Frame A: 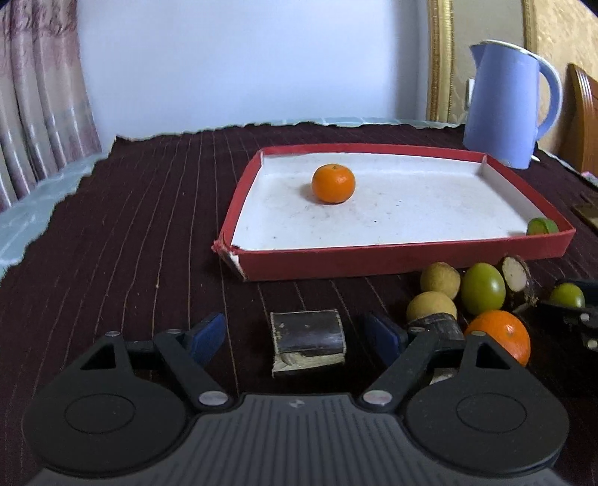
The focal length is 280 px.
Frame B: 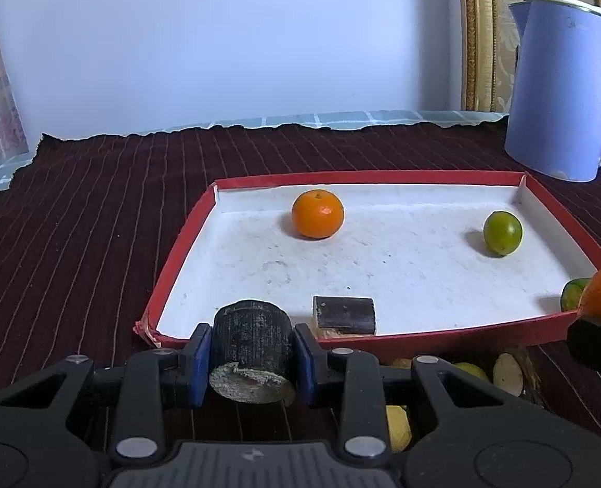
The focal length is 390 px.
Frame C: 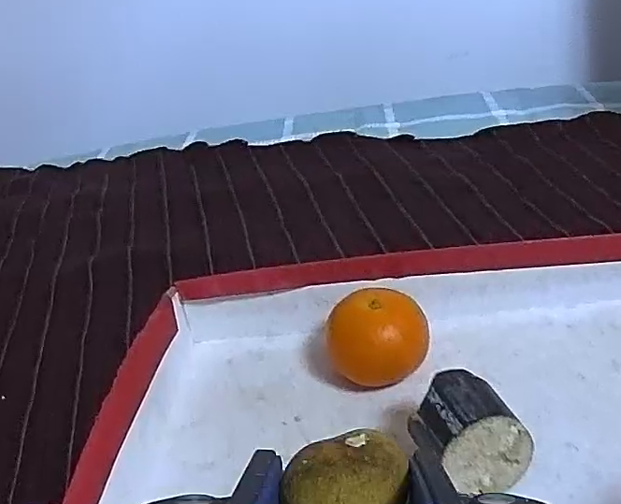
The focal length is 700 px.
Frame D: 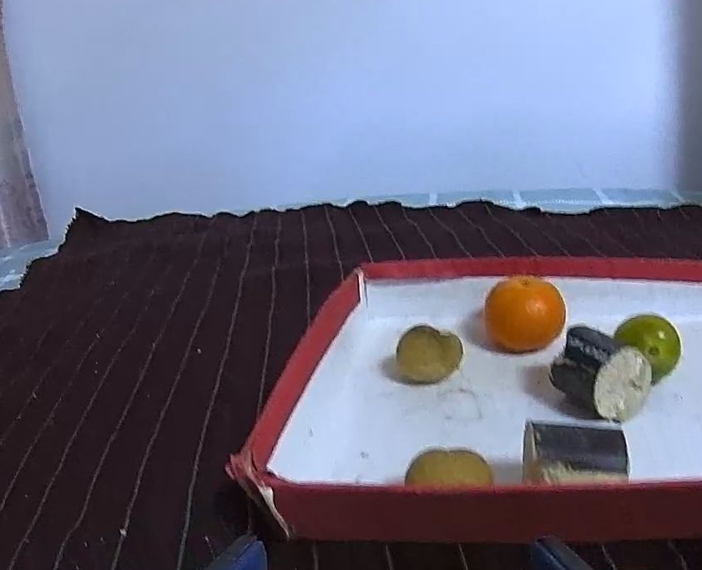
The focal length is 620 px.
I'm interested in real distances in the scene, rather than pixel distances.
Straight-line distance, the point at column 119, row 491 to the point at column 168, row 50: eighty-seven centimetres.
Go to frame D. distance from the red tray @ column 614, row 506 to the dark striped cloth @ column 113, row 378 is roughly twenty-eight centimetres
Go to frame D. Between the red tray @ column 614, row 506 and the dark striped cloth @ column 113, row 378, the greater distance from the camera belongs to the dark striped cloth.
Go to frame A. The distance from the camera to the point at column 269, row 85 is seventy-five centimetres.
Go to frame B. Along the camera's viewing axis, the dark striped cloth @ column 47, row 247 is thirty-three centimetres out.
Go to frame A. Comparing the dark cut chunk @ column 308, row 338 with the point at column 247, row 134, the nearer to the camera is the dark cut chunk @ column 308, row 338.
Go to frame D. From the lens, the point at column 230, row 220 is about sixty-four centimetres away.
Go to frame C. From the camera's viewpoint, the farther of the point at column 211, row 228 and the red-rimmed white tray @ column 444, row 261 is the point at column 211, row 228.
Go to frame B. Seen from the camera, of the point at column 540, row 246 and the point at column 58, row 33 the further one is the point at column 58, row 33.
